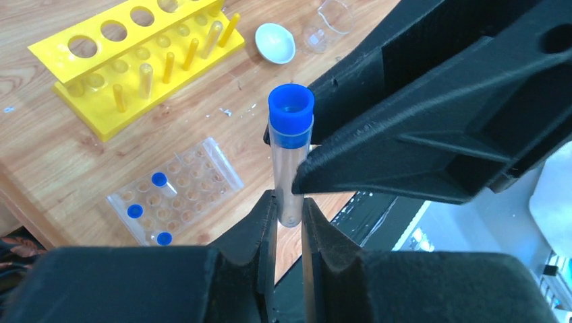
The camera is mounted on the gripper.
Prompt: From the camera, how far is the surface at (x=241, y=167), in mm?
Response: ~405 millimetres.

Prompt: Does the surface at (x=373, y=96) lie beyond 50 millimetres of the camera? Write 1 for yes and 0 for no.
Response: 1

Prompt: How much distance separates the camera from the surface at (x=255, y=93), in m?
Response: ~0.432 metres.

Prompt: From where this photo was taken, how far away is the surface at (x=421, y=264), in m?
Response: ~0.033 metres.

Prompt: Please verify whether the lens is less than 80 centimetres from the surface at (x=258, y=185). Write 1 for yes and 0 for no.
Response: 1

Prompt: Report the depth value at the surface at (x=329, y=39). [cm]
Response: ~49.4 centimetres.

